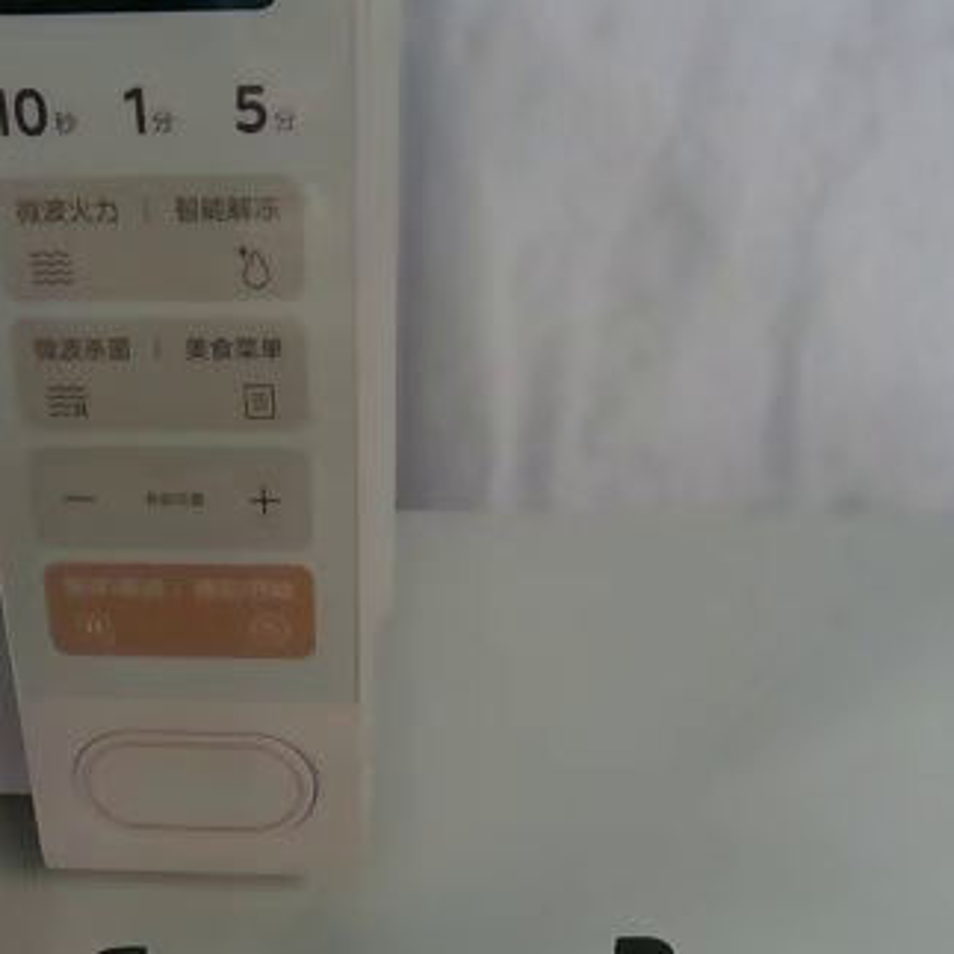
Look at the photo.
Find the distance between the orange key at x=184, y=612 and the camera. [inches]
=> About 10.0 in
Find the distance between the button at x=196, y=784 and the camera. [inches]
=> About 10.8 in
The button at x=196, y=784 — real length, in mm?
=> About 57 mm
